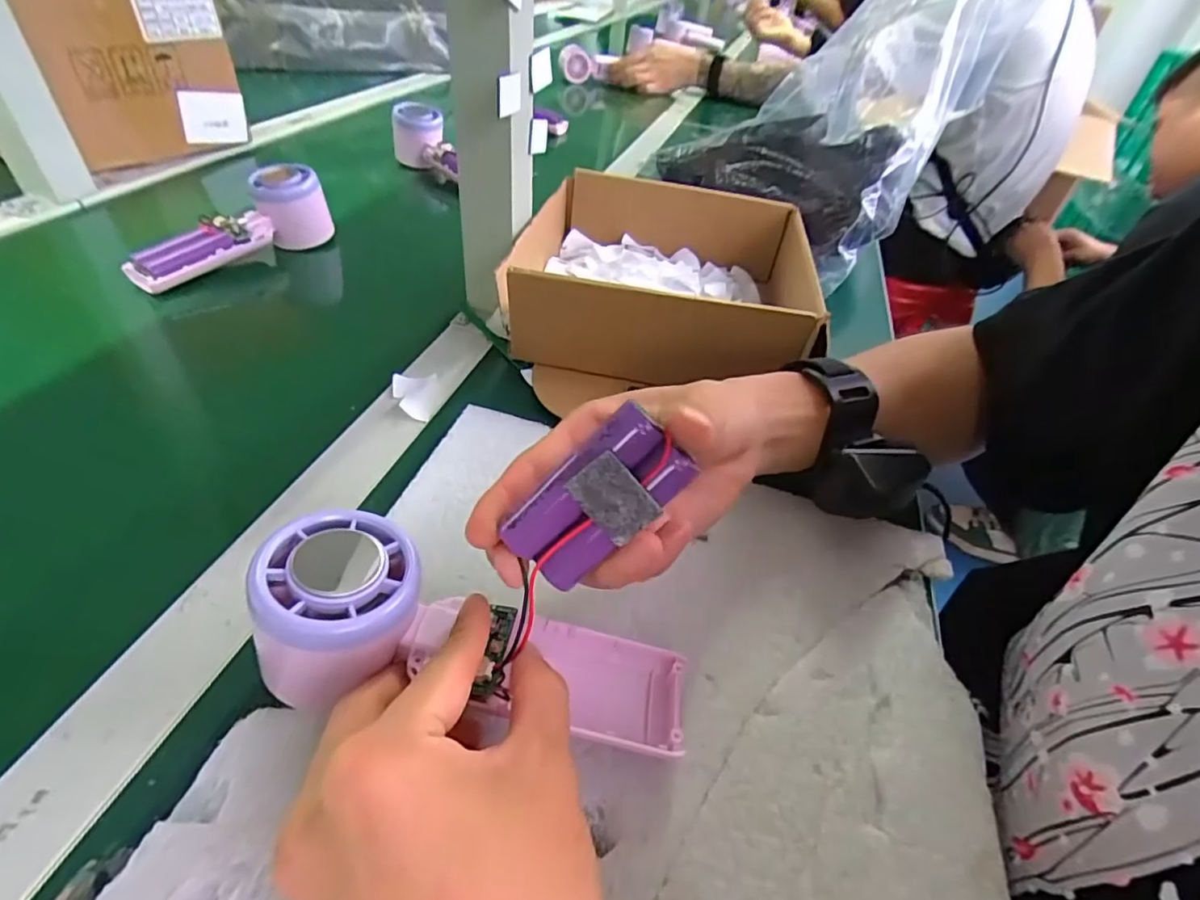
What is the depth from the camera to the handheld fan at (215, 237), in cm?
47.3
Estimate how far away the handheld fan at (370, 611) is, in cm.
22.2
